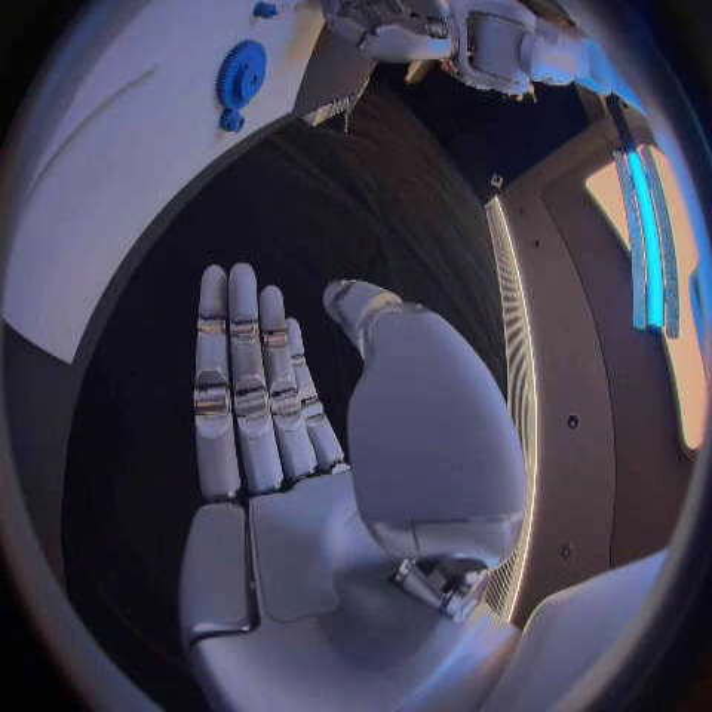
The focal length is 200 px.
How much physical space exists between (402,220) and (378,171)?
0.910ft

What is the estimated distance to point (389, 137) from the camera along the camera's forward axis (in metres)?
1.08

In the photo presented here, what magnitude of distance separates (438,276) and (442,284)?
4.2cm

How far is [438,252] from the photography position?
103.7cm

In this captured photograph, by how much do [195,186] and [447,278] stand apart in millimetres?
1160

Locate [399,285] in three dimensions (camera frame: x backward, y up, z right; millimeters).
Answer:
(-833, 243, 213)

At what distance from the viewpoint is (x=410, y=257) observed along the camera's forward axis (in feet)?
2.97

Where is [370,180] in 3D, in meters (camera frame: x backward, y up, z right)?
(-0.869, 0.714, 0.099)

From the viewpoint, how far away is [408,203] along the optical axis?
989 mm

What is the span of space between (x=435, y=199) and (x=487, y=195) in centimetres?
144.6

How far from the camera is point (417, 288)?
886 mm

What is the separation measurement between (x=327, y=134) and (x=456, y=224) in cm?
102.9

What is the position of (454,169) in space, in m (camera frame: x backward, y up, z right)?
(-1.592, 1.569, 1.097)

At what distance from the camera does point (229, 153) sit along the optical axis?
0.578 feet

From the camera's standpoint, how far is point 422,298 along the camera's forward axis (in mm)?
886

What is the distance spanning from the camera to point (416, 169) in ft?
3.74

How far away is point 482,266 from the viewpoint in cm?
135.4

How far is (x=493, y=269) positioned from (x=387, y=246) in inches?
52.20
